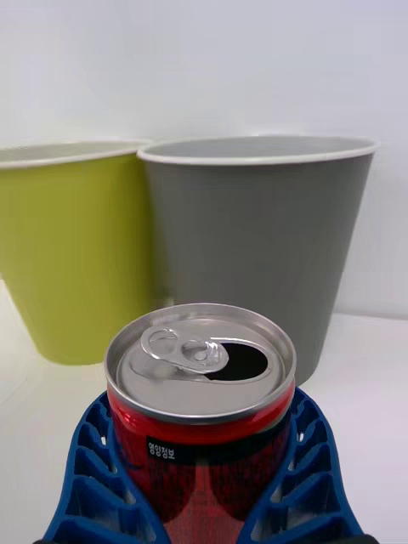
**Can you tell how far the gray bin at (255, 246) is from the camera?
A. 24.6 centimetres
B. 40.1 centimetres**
A

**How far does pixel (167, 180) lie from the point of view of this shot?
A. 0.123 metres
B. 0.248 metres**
B

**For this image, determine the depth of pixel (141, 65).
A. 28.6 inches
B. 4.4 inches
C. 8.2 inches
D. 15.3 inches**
D

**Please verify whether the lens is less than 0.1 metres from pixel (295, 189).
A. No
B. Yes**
A

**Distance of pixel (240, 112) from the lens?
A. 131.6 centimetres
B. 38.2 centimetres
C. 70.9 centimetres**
B

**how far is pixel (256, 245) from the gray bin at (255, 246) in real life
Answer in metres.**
0.001 metres

